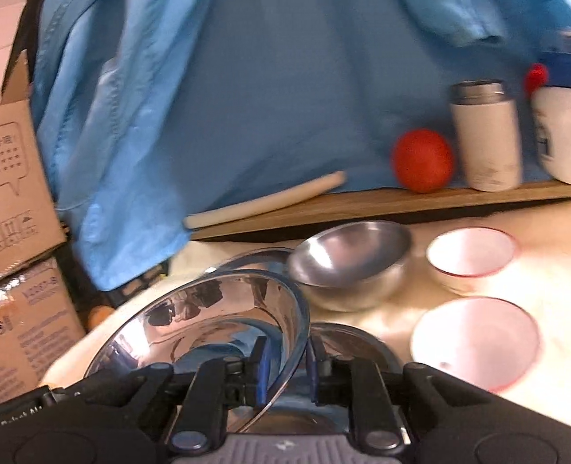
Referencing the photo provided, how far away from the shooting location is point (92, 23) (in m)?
0.276

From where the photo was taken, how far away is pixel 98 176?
324 millimetres

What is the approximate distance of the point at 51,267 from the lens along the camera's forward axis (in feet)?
1.132

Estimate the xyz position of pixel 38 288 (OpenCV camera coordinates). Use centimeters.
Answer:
(-31.0, 6.2, 32.3)

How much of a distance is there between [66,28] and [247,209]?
13.70 inches

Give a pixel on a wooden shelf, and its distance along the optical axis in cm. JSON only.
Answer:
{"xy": [371, 208], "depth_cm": 35.9}

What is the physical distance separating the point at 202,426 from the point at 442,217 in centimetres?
37.3

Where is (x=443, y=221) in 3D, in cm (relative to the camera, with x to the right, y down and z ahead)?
(19.1, -1.6, 36.6)

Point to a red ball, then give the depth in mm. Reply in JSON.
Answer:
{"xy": [422, 161], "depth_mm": 322}

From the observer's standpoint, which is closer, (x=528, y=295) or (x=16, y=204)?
(x=528, y=295)

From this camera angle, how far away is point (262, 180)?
46.6cm

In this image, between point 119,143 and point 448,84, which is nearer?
point 448,84

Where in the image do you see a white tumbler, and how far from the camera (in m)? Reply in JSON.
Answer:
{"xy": [486, 134], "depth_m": 0.268}

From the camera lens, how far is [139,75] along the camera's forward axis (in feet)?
0.955

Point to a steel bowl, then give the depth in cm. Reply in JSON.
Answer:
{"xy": [349, 263], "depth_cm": 33.7}

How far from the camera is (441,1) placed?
0.671 ft

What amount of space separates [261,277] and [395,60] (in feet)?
0.939

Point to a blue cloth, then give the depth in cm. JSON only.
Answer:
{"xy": [260, 68], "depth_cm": 40.2}

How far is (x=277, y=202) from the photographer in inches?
17.18

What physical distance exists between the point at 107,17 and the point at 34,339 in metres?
0.397

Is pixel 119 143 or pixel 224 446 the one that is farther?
pixel 119 143

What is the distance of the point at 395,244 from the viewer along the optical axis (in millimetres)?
312
